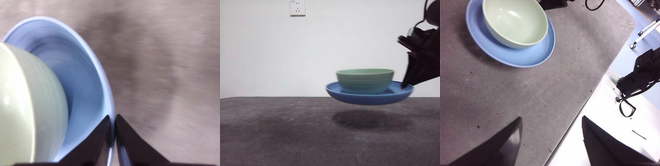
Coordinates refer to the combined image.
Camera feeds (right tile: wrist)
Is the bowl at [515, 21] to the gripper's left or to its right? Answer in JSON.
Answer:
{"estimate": "left"}
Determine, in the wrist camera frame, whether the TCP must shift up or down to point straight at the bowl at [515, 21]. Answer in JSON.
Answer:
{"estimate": "up"}
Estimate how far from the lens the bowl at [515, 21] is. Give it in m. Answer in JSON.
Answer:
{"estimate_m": 0.452}
